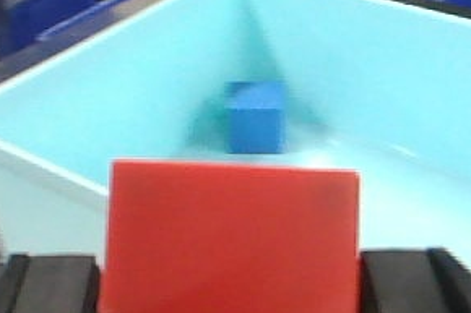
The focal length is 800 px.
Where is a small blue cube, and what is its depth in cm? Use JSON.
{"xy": [255, 115], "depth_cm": 48.8}
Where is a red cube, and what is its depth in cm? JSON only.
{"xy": [233, 292], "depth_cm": 10.8}
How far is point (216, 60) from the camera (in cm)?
52.2
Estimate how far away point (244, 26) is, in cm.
53.5
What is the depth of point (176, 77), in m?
0.49
